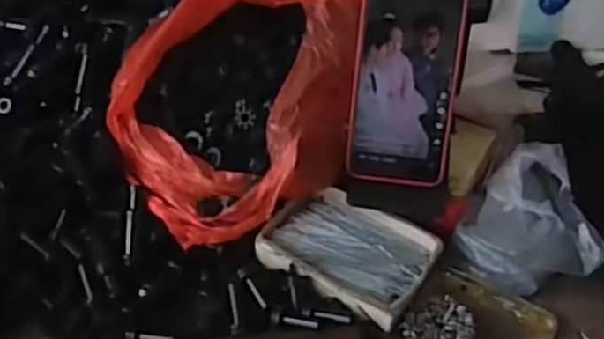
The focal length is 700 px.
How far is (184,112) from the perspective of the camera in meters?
0.607

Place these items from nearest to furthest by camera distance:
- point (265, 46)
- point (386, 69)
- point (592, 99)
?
point (386, 69), point (265, 46), point (592, 99)

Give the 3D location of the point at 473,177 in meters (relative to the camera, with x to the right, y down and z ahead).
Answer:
(0.143, 0.007, 0.586)

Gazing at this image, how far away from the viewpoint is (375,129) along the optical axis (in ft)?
1.817

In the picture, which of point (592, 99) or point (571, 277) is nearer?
point (571, 277)

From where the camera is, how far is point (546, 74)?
28.74 inches

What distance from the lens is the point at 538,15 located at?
0.699m

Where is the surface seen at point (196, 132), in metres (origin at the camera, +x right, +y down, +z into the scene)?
(-0.089, -0.031, 0.588)

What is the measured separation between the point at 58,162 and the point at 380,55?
0.284m

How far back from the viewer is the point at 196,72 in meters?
0.620

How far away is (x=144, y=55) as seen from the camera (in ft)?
1.953

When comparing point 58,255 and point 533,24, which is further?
point 533,24

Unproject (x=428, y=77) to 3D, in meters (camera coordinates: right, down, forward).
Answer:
(0.096, -0.070, 0.540)

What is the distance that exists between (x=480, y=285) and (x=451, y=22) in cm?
20.8

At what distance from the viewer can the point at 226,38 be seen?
639 millimetres

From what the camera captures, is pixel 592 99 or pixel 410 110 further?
pixel 592 99

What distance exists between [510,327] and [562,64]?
1.025 feet

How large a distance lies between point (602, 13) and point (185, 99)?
16.29 inches

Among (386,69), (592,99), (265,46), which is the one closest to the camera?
(386,69)

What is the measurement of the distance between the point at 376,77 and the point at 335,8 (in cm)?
7.8

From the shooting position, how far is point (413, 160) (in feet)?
1.831

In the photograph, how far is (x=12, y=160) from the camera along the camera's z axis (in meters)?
0.585

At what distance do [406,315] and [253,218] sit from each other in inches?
5.43
